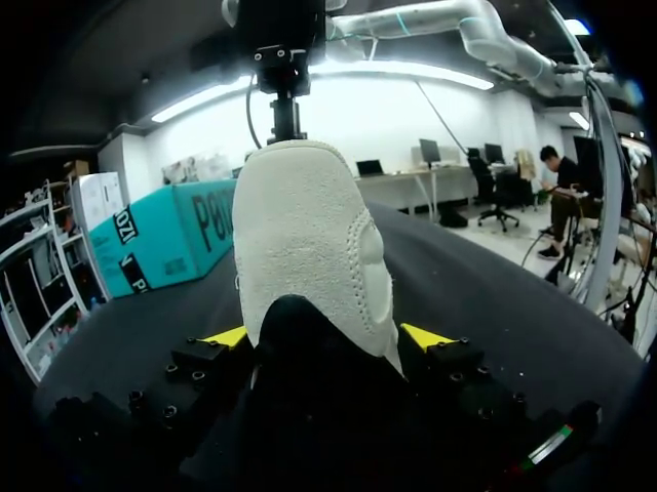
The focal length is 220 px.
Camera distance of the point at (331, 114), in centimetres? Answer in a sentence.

The point at (331, 114) lies at roughly 272.6 cm from the camera.

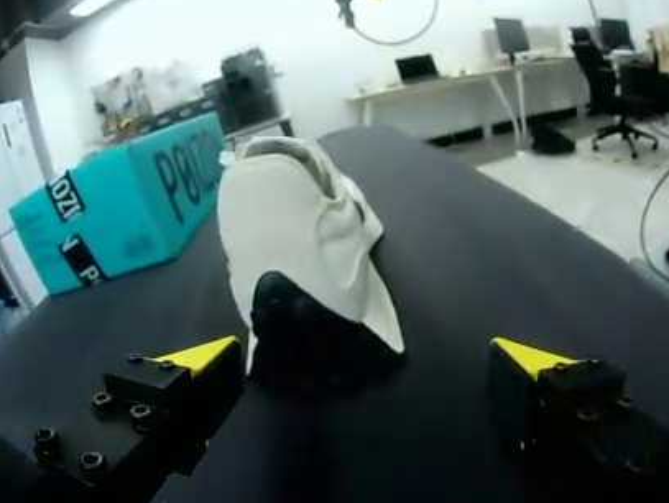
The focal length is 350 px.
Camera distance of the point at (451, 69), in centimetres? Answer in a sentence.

The point at (451, 69) lies at roughly 285.6 cm from the camera.

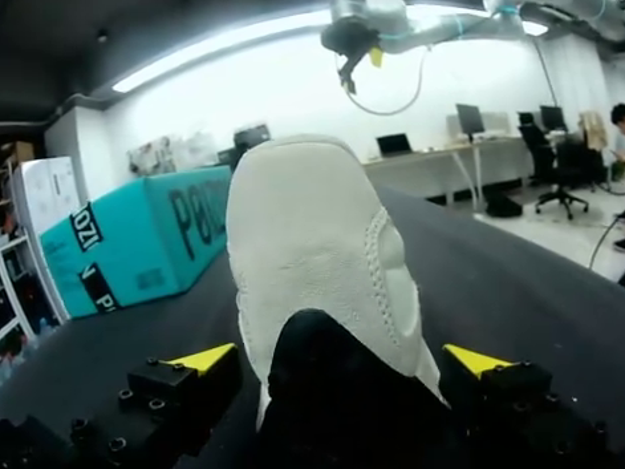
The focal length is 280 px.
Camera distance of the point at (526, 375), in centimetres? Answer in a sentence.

The point at (526, 375) lies at roughly 5.4 cm from the camera.

